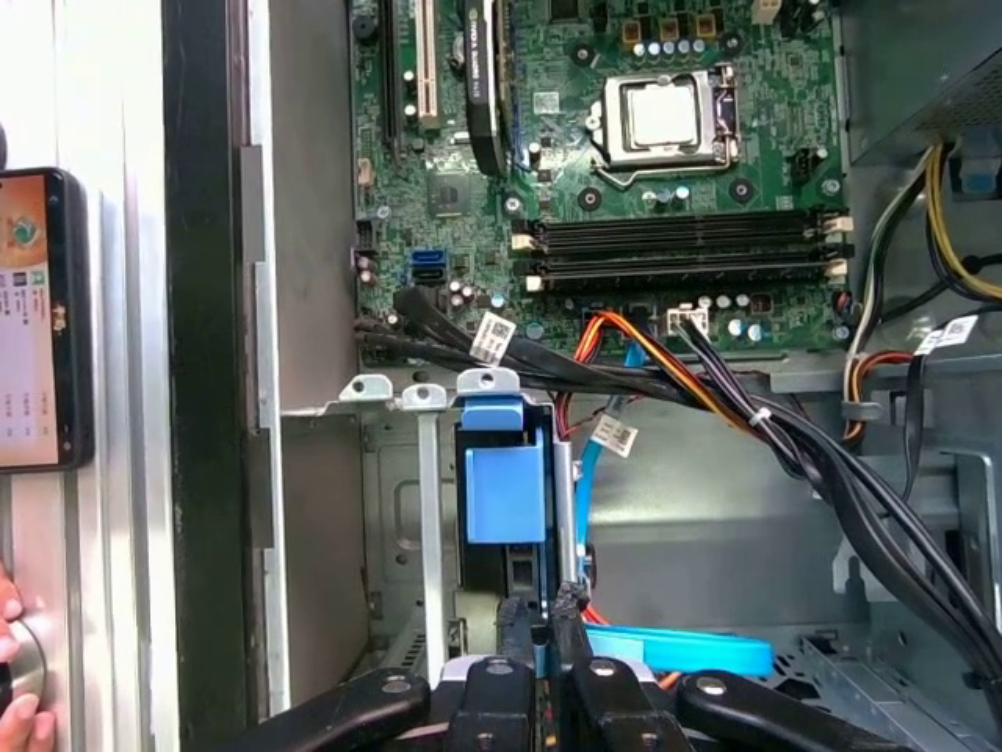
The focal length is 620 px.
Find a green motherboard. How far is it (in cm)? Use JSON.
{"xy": [700, 58], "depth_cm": 30.9}
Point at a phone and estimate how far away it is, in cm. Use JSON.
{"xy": [47, 395], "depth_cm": 33.5}
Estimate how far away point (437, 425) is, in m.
0.17
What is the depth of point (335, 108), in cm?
29.9
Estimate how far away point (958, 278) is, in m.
0.27
